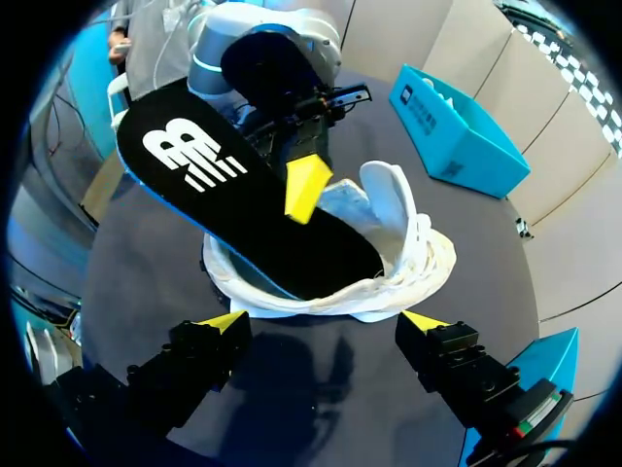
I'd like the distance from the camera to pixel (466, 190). 38.3 centimetres
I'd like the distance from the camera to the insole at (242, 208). 9.8 centimetres
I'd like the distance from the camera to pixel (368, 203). 17.0 centimetres
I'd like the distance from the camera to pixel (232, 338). 8.0 centimetres
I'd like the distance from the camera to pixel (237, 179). 9.3 centimetres
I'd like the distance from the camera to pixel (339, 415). 17.1 centimetres
